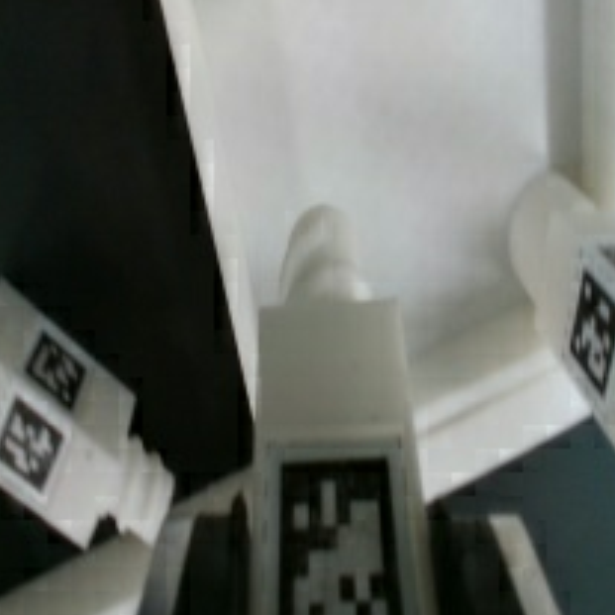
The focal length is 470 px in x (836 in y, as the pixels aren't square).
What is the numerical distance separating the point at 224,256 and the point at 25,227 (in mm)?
87

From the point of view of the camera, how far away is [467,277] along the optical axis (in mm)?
223

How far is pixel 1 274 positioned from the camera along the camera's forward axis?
0.652 feet

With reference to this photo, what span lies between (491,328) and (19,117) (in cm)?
20.9

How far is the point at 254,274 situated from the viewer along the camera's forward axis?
21.0 centimetres

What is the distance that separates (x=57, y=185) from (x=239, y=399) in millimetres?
92

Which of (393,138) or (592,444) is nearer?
(393,138)

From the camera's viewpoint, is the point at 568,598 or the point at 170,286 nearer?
the point at 170,286

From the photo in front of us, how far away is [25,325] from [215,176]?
0.091m

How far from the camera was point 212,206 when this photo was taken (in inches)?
6.81

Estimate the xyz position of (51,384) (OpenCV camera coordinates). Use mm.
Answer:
(-102, 17, 190)

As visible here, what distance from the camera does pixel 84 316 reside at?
207 mm

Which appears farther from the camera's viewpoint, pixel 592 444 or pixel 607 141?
pixel 592 444

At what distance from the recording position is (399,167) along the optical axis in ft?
0.675

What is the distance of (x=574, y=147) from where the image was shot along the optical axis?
212mm

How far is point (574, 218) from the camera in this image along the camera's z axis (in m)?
0.187

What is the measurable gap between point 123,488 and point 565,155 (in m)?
0.213

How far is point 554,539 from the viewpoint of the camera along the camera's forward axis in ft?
0.892

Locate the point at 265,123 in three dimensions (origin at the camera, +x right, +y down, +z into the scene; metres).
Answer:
(-0.017, -0.043, 0.195)

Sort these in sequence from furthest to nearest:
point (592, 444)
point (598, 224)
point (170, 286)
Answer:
point (592, 444), point (170, 286), point (598, 224)

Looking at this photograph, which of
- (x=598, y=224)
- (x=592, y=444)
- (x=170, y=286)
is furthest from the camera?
(x=592, y=444)

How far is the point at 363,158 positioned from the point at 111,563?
0.159 metres

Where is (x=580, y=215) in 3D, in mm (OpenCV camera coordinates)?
(110, -21, 187)
